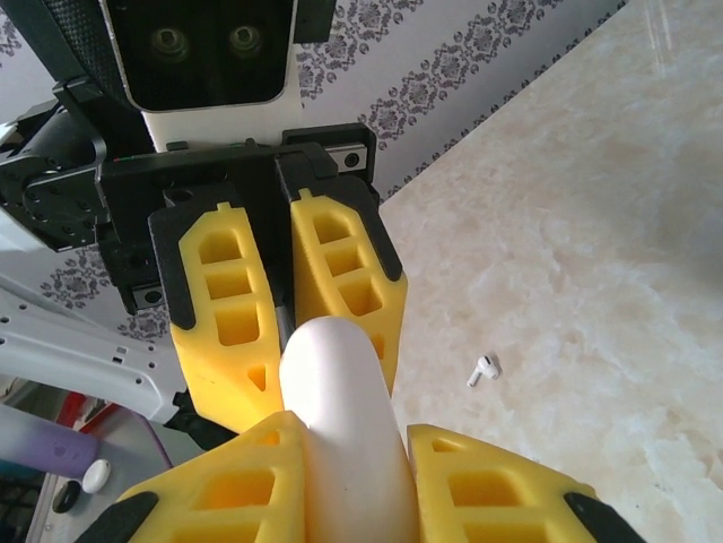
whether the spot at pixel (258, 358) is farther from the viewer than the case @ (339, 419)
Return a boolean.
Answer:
true
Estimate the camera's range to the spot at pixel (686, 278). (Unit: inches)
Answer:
about 14.3 inches
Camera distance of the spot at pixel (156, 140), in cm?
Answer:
about 14.0 centimetres
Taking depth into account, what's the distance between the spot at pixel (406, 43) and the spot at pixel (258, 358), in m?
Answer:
about 0.634 metres
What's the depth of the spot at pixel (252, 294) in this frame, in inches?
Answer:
about 4.5 inches
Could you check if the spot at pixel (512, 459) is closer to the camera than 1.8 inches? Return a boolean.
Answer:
false
